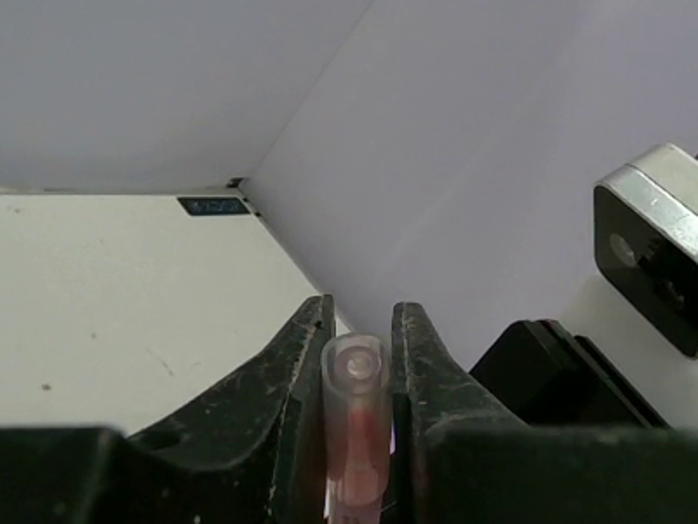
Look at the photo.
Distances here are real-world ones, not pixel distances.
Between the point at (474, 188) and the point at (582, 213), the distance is 0.134m.
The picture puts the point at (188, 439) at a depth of 0.076m.
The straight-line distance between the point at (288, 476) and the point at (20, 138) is 0.685m.
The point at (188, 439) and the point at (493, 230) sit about 0.760m from each other.
